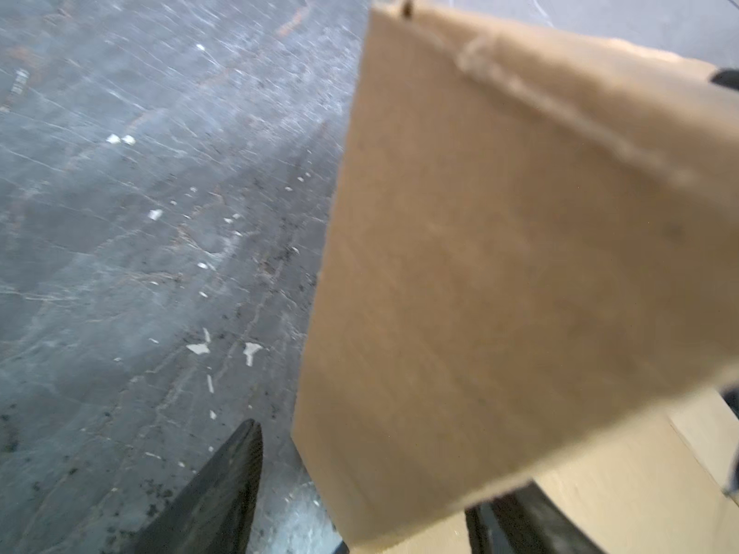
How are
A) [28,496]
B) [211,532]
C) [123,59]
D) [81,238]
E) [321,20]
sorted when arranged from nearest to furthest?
[211,532] < [28,496] < [81,238] < [123,59] < [321,20]

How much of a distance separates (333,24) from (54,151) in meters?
0.29

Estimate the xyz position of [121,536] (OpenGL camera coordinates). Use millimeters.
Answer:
(-93, -90, -117)

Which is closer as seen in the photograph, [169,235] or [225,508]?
[225,508]

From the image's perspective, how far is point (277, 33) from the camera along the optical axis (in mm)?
278

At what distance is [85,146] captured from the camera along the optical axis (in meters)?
0.17

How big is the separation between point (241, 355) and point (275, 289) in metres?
0.04

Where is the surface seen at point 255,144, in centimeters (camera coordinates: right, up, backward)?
(-8.2, 8.9, -21.6)

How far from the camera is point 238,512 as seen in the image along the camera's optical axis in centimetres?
8.8

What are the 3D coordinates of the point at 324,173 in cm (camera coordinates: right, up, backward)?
(-3.5, 7.4, -23.1)

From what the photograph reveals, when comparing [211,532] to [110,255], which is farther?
[110,255]

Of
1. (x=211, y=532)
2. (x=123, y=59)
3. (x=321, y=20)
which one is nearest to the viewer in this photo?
(x=211, y=532)

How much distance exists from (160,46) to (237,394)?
238 millimetres

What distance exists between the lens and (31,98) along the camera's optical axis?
0.16m

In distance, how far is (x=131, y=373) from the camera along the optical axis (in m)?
0.14

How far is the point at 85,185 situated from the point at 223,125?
0.09 m

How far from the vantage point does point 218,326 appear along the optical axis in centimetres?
15.9

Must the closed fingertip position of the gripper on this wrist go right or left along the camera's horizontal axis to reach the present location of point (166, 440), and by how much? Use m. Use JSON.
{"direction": "left", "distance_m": 0.083}

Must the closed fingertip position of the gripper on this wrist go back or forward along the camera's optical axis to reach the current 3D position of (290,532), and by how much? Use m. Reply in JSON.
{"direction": "forward", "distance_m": 0.042}

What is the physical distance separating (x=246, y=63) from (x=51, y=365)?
234 mm

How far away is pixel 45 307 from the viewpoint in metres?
0.13

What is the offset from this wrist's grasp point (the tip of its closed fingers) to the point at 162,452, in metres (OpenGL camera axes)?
(-0.083, -0.022, -0.034)

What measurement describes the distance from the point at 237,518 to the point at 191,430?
0.07 meters

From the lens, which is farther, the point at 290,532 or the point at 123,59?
the point at 123,59

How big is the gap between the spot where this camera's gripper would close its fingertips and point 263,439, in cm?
7.3

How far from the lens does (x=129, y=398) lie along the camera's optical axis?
0.13 meters

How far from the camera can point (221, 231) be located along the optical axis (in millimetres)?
180
